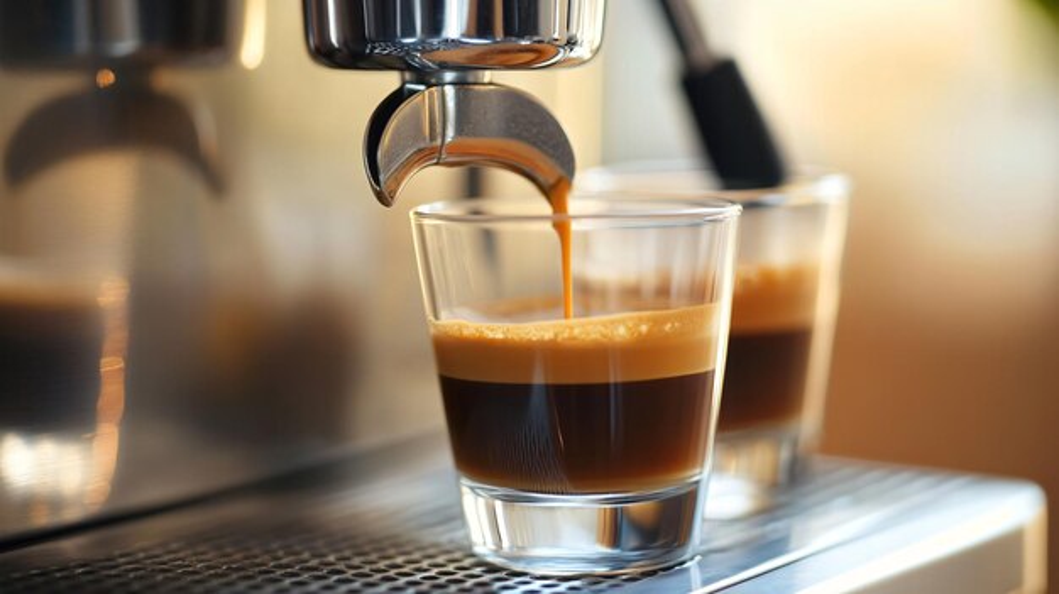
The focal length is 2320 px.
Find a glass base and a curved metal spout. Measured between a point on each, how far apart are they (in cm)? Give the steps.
Glass base: pixel (582, 528), depth ≈ 43.8 cm
Curved metal spout: pixel (464, 136), depth ≈ 42.5 cm
Offset across the image ≈ 7.6 cm
Depth offset = 43.8 − 42.5 = 1.3 cm
Total distance = √(offset across the image² + depth offset²) = √(7.6² + 1.3²) = 7.7 cm
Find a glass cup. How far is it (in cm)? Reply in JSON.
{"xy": [579, 379], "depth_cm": 43.3}
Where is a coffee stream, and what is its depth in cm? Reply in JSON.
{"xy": [564, 239], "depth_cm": 44.4}
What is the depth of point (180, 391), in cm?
49.5
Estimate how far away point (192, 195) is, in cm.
49.3
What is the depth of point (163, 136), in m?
0.485
